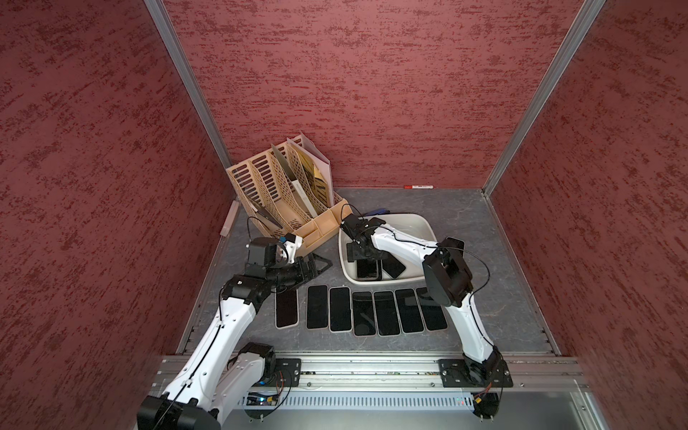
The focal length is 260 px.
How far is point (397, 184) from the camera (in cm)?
126.5
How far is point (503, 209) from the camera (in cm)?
117.4
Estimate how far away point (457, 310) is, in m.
0.586
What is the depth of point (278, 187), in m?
1.113
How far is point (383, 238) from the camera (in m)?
0.678
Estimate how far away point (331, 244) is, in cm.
102.8
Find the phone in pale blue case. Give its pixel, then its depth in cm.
(386, 314), 85.5 cm
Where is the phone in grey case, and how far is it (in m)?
(407, 313), 0.845 m
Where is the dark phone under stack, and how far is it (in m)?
(371, 268), 0.941 m
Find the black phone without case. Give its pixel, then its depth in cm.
(391, 267), 97.1 cm
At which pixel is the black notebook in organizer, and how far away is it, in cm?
(262, 210), 112.4 cm
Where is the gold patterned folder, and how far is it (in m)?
(319, 162), 0.902 m
